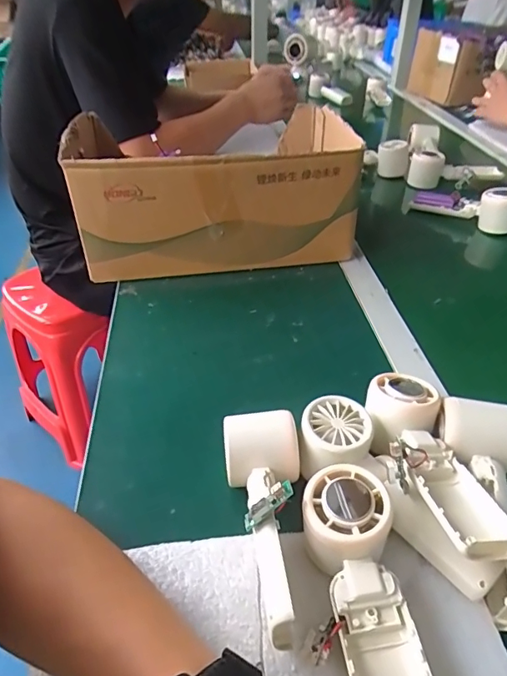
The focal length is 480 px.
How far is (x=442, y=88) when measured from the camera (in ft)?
4.361

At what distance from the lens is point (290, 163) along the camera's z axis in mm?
549

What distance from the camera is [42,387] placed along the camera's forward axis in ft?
4.632

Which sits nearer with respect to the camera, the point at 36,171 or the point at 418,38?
the point at 36,171

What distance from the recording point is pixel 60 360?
1.123 meters

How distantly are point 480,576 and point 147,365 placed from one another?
0.346m

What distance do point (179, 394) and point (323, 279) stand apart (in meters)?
0.258

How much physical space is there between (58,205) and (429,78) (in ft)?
3.626

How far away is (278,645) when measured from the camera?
0.278 meters

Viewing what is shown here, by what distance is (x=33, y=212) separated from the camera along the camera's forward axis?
0.947 m

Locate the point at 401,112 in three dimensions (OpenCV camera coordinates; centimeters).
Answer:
(46.7, -71.2, 151.1)

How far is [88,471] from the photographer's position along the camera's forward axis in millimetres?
405

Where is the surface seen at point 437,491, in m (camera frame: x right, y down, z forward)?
(0.130, 0.109, 0.338)

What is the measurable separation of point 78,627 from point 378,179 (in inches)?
35.11

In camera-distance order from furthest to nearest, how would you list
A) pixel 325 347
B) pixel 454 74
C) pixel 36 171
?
pixel 454 74 → pixel 36 171 → pixel 325 347

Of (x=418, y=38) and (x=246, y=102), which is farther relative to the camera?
(x=418, y=38)

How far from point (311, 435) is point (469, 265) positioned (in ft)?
1.839

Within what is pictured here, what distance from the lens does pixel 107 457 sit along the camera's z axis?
41.4cm

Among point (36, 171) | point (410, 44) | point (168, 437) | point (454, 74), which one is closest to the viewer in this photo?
point (168, 437)

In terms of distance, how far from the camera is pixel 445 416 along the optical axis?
0.381 metres

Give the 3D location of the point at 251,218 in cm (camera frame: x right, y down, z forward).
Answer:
(-0.3, -15.0, 60.0)

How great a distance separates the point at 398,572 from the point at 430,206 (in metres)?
0.623
